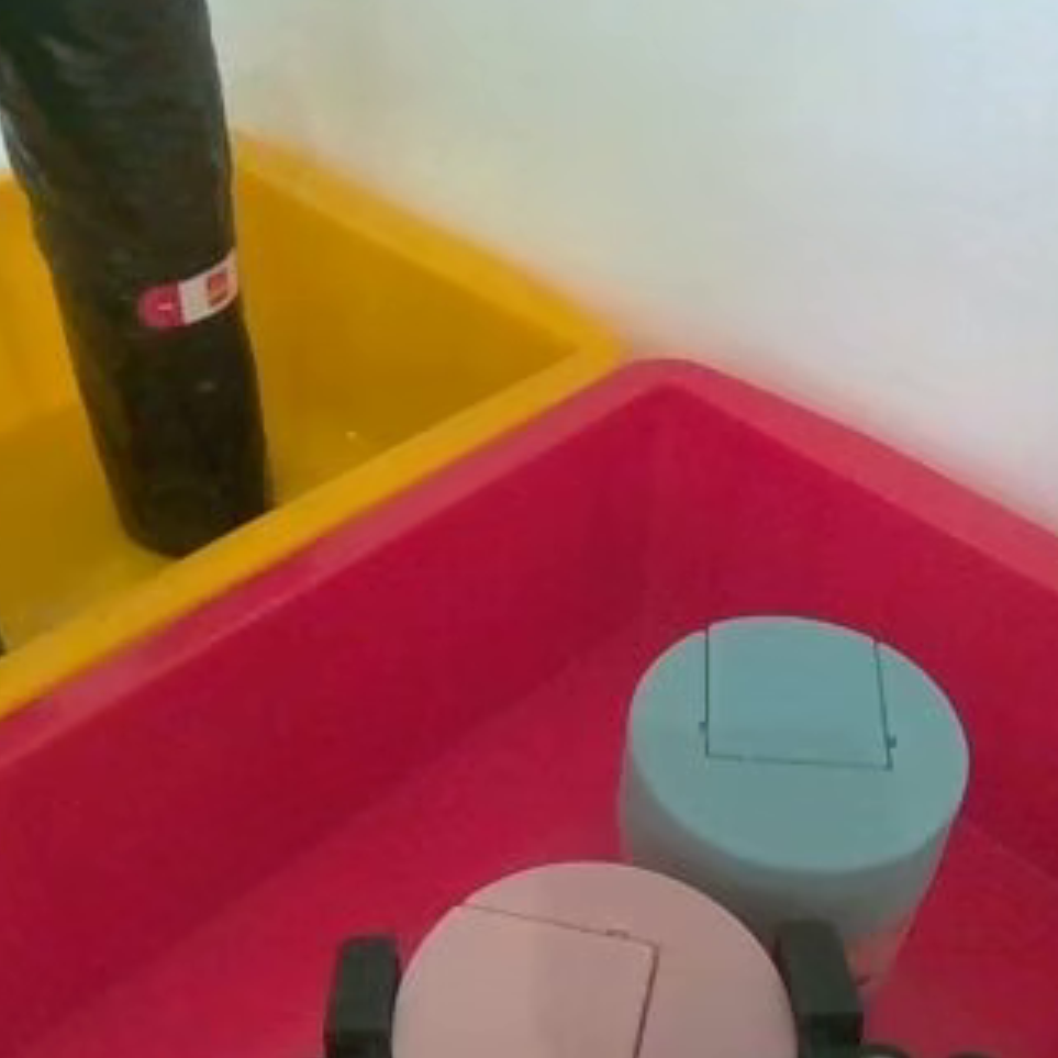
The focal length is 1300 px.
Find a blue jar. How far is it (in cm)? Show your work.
Location: (792, 769)
Edge pixels: (630, 711), (945, 839)
Span in the image = sqrt((945 - 630)**2 + (839 - 711)**2) = 340 px
True span ~ 4.8 cm
Distance = focal length * true span / span in the image = 1300 * 4.8 / 340 = 18.4 cm
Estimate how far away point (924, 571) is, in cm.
25.1
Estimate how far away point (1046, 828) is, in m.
0.257
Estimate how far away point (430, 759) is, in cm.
28.6
